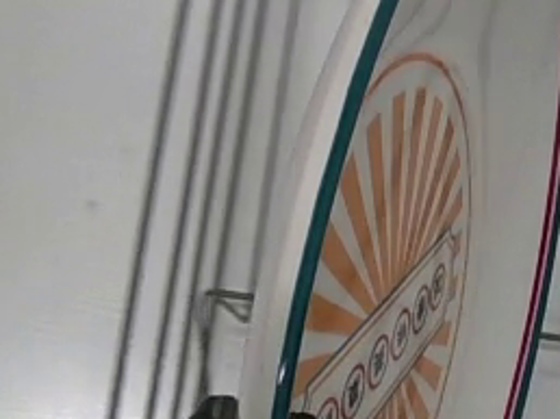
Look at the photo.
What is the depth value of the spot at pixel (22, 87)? 44.3 cm from the camera.
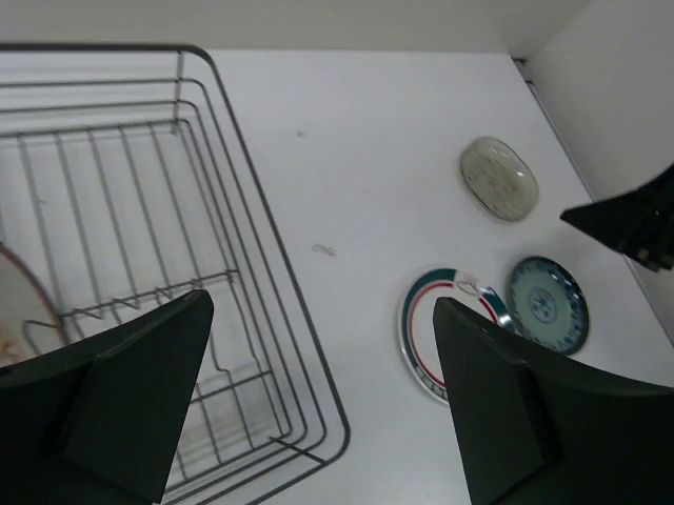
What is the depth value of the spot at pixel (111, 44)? 39.5 cm from the camera.
